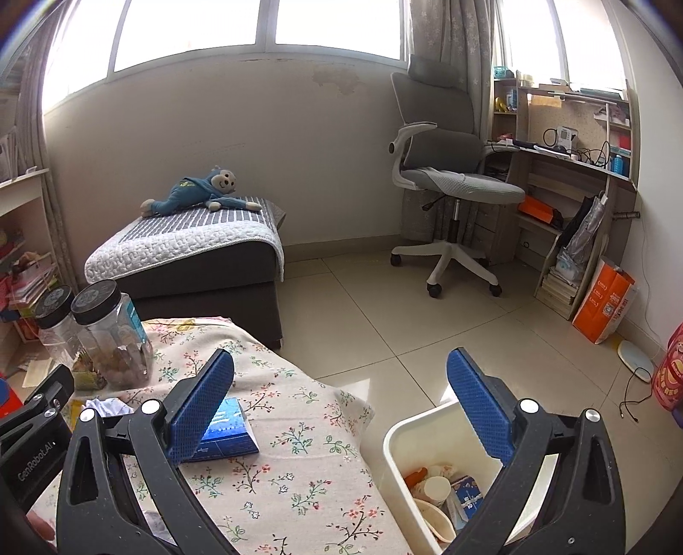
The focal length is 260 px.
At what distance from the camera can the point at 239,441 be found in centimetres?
23.5

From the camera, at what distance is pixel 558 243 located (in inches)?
36.02

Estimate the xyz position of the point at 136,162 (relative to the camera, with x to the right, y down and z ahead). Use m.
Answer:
(-0.910, -0.518, 0.813)

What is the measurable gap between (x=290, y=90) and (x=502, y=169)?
46.00 inches

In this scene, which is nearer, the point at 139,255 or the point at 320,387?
the point at 320,387

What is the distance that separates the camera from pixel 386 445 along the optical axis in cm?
26.6

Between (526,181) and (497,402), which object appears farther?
(526,181)

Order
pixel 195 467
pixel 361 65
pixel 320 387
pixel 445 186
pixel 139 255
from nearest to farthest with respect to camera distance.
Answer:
pixel 195 467
pixel 320 387
pixel 139 255
pixel 445 186
pixel 361 65

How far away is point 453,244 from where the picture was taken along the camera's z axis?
1.171 meters

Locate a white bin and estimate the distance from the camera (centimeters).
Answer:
(395, 444), 28.5 centimeters

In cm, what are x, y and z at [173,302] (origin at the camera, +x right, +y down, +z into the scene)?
(-42.7, 5.8, 57.0)

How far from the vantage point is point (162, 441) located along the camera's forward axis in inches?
2.07

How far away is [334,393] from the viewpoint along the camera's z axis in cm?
36.0

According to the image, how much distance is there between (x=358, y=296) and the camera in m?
1.051

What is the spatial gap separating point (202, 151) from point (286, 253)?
64.8 centimetres

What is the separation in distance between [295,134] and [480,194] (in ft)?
2.695

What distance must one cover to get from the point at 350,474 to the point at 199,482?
0.575 ft

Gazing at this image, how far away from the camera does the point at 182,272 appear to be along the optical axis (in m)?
0.537

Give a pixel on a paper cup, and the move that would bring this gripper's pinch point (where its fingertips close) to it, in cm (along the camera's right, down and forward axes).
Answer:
(436, 486), offset (16.7, 33.3, 20.7)
